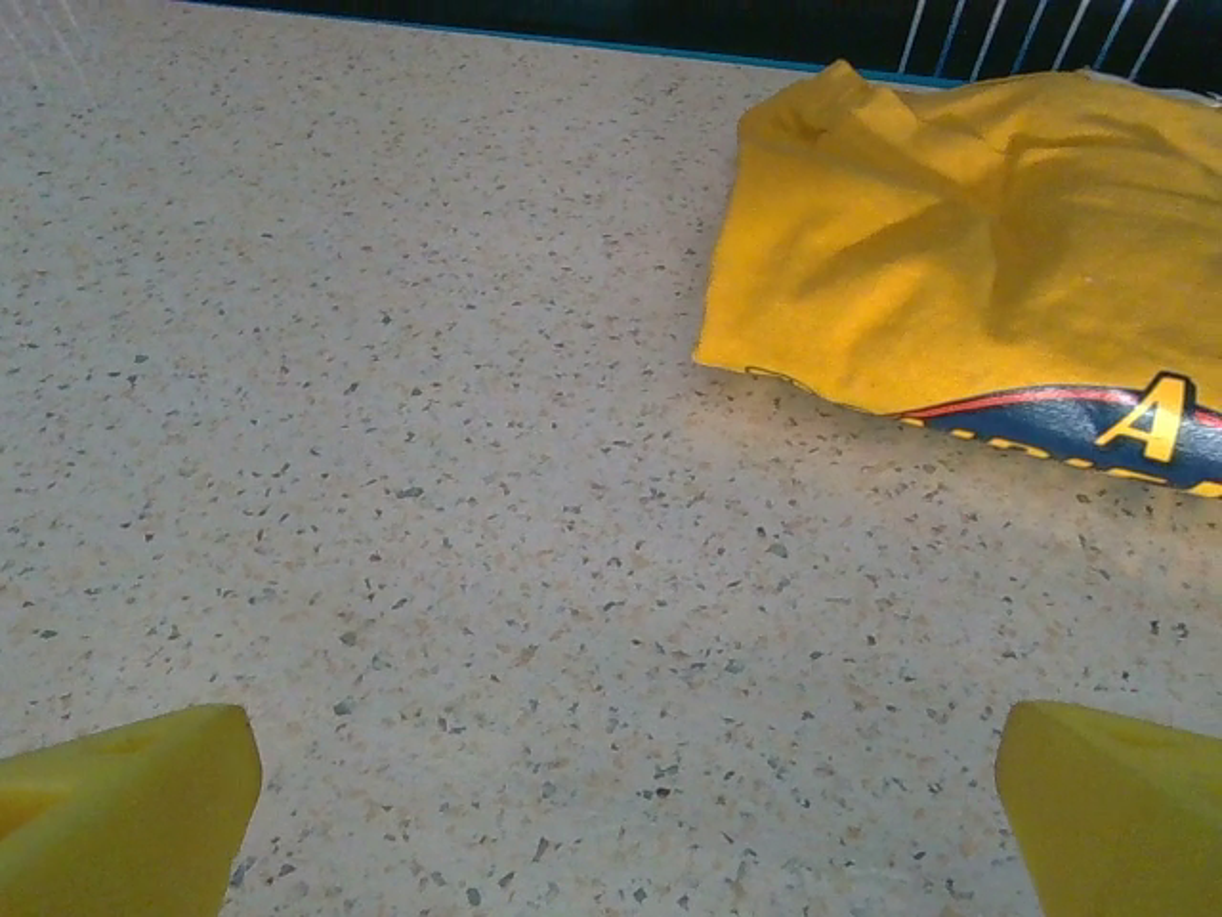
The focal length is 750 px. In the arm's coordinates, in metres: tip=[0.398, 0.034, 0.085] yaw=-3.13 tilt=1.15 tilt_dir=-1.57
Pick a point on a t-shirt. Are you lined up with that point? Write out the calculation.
T-shirt: pixel (957, 228)
Going straight down, the gripper lands at: (612, 872)
Error right in the image: about 0.095 m
Error up in the image: about 0.151 m
Image right, in the arm's axes = (cos(yaw), sin(yaw)) = (cos(-3.13), sin(-3.13)) = (-1.000, -0.012)
Image up, in the arm's axes = (-sin(yaw), cos(yaw)) = (0.012, -1.000)
Move = error right * image right + error up * image up = 0.095 * (-1.000, -0.012) + 0.151 * (0.012, -1.000) = (-0.093, -0.152) m
Goal = tip + move = (0.398, 0.034) + (-0.093, -0.152) = (0.305, -0.118) m
Distance to move = sqrt((-0.093)^2 + (-0.152)^2) = 0.178 m
Lined up (within 0.02 m)? 0.178 >= 0.02, so no
